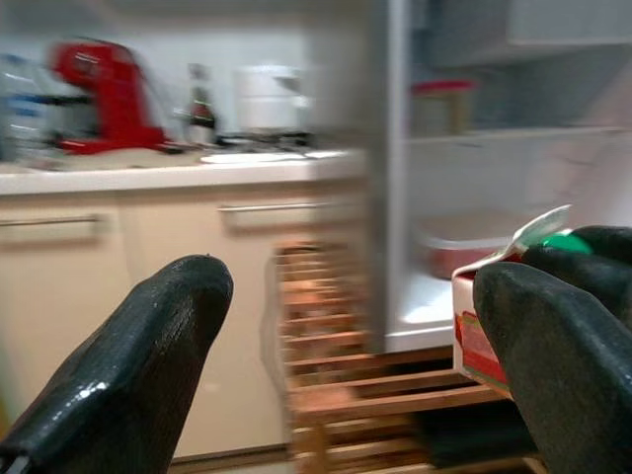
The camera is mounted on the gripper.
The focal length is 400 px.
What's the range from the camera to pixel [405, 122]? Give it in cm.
about 36.0 centimeters
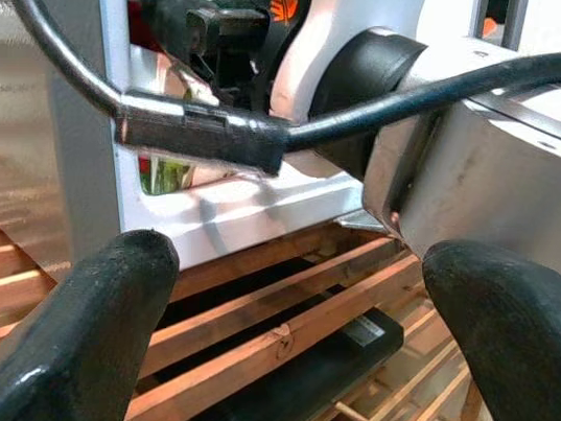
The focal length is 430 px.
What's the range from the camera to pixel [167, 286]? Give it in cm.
about 9.5 centimeters
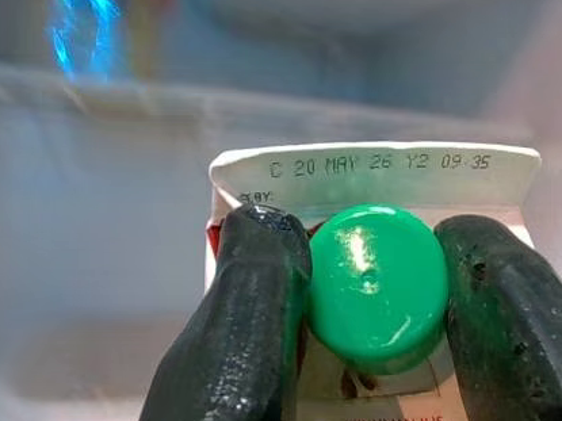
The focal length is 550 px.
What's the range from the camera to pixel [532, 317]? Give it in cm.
about 6.3 centimeters
